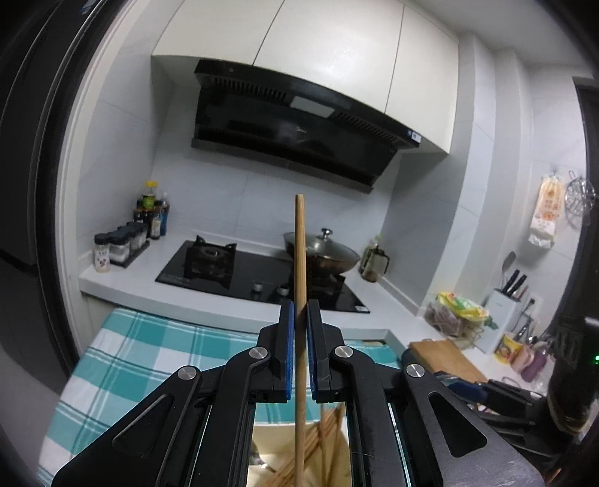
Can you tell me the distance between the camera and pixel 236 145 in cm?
88.5

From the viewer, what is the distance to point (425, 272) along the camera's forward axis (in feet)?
2.91

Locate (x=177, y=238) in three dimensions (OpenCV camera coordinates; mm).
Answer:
(-560, -44, 979)

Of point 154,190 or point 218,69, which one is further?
point 154,190

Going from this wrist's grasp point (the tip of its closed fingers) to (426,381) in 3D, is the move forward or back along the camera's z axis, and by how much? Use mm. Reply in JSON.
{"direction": "back", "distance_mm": 73}

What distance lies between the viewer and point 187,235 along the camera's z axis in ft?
3.43

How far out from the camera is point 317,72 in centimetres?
61.1

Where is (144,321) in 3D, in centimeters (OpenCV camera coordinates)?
(-40.3, 19.3, 49.3)

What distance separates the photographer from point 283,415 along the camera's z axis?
379 mm

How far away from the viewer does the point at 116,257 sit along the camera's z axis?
1.900 feet

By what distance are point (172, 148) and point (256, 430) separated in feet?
3.68

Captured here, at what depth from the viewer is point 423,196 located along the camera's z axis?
3.158 ft

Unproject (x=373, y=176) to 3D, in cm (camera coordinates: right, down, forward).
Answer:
(36.8, -34.7, 104.3)

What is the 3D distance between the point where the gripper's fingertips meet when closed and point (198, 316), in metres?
0.53

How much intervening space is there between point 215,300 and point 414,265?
2.772ft

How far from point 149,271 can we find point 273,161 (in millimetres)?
686

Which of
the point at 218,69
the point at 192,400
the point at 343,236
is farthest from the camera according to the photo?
the point at 343,236

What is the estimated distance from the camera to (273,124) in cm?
82.8

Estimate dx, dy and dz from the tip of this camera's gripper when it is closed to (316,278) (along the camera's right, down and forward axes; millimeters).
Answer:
(75, 85, 776)

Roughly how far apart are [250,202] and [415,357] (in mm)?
945

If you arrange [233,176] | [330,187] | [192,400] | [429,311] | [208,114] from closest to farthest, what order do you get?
[192,400] < [208,114] < [429,311] < [233,176] < [330,187]

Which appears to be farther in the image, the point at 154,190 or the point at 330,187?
the point at 330,187

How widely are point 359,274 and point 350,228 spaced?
0.26 m

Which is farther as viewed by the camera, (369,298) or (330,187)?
(330,187)

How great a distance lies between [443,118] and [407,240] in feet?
2.02

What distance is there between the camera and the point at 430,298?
34.06 inches

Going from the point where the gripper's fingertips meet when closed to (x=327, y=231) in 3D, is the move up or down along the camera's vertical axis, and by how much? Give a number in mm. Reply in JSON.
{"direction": "up", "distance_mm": 102}
